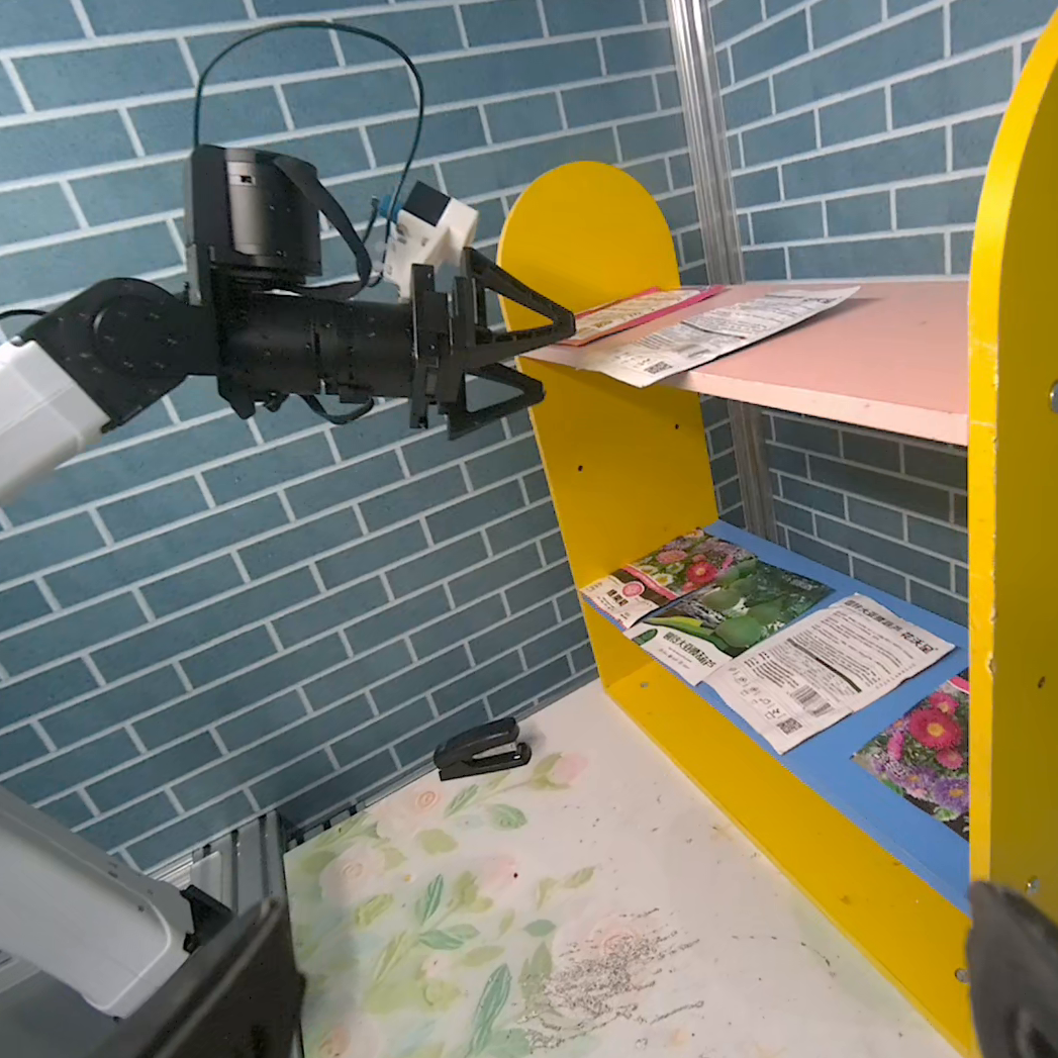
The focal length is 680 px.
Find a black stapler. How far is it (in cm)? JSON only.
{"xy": [465, 755], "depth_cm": 76.2}
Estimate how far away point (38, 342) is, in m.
0.34
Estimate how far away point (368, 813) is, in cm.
75.2
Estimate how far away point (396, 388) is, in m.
0.44
